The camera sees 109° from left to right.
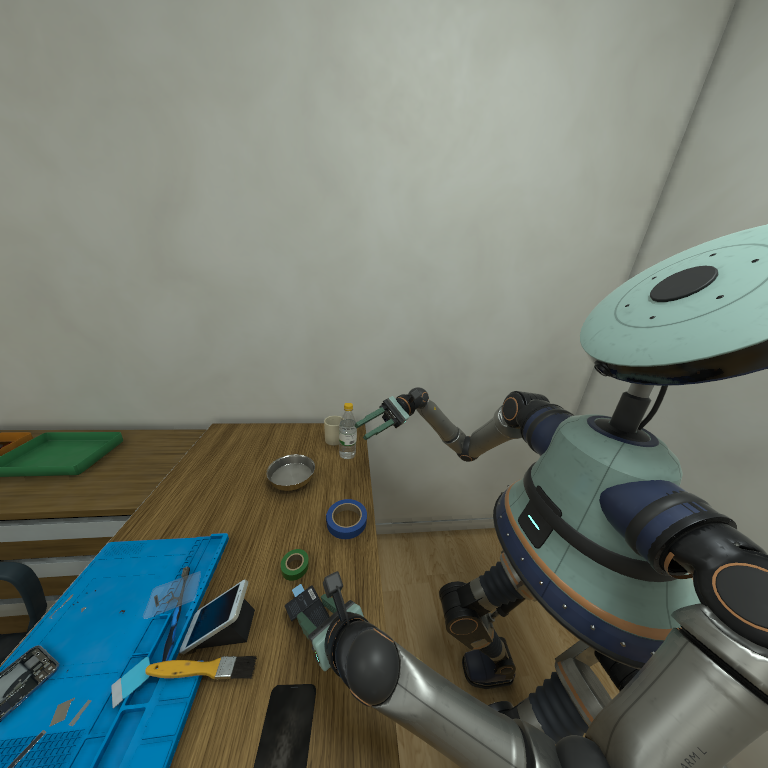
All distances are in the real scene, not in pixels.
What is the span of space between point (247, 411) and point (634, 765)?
1284 mm

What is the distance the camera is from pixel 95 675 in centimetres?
45.5

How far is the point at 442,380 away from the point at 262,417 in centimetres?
82.7

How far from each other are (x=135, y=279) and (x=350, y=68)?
96.8cm

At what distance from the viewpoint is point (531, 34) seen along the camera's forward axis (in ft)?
2.702

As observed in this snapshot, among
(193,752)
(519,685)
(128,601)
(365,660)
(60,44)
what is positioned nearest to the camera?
(365,660)

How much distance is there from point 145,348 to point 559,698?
1601mm

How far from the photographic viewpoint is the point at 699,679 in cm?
29.3

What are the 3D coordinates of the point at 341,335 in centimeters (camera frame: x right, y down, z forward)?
(-17.4, -19.8, 111.2)

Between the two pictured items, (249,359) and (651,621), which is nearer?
(651,621)

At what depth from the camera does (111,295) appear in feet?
3.159

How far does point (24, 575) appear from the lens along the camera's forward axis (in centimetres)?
68.6

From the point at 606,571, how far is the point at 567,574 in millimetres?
62

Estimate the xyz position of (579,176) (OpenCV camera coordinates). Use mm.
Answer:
(709, -752, 987)

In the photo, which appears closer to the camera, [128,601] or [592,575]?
[592,575]

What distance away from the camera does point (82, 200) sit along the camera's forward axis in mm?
853

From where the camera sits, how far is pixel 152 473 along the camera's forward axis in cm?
92.5

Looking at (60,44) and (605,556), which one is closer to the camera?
(605,556)

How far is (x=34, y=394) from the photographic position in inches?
41.86

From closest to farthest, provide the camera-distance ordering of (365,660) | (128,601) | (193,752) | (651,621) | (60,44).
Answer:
(365,660), (193,752), (651,621), (128,601), (60,44)

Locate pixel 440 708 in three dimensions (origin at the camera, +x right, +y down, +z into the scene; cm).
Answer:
(6.6, 38.1, 32.0)

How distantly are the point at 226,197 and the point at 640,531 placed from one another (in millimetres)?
1306

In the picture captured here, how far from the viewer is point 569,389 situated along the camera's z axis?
1348 mm
